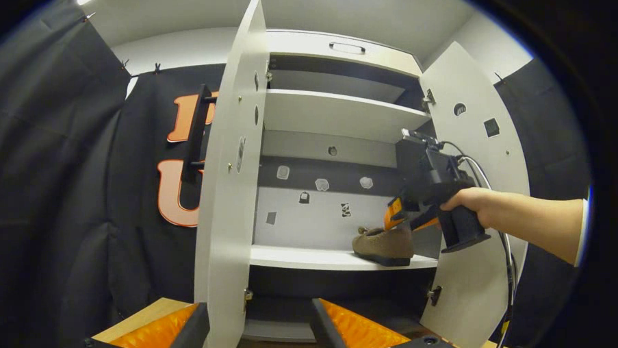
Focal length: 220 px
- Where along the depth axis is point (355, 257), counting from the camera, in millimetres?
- approx. 544mm
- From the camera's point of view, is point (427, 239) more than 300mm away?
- yes
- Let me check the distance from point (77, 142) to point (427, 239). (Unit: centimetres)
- approx. 140.1cm
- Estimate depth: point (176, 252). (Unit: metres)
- approx. 0.849m
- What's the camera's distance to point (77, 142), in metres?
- approx. 0.549m
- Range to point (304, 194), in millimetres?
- approx. 801mm
